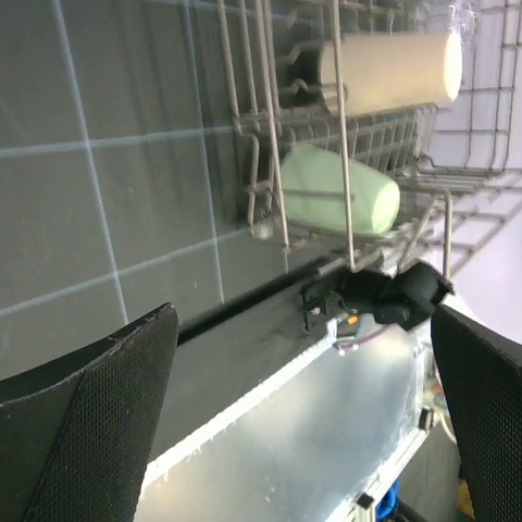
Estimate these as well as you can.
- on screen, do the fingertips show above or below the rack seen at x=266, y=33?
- Below.
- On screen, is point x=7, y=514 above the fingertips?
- No.
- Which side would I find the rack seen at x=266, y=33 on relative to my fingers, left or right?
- Left.
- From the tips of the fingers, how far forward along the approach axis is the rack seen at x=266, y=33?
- About 0.372 m.
